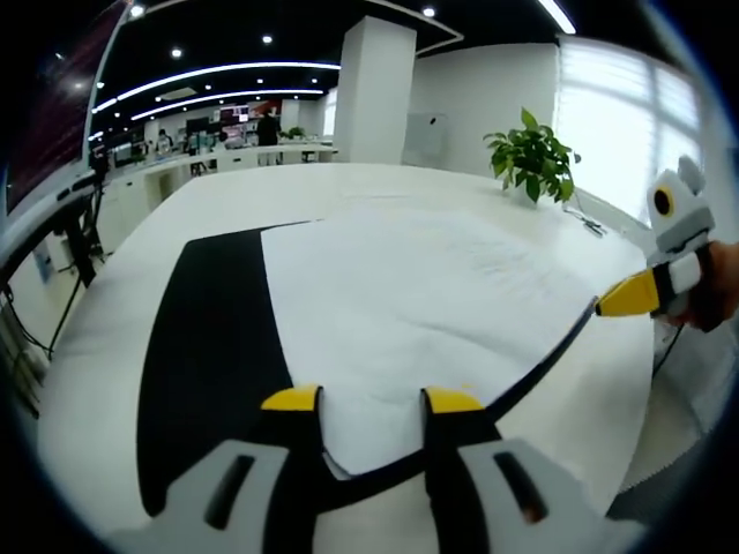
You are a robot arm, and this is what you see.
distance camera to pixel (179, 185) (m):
2.45
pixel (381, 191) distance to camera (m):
0.54
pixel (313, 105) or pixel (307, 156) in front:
pixel (307, 156)
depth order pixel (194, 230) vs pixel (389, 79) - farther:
pixel (389, 79)
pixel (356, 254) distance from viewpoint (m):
0.25
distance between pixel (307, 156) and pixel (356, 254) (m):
4.91
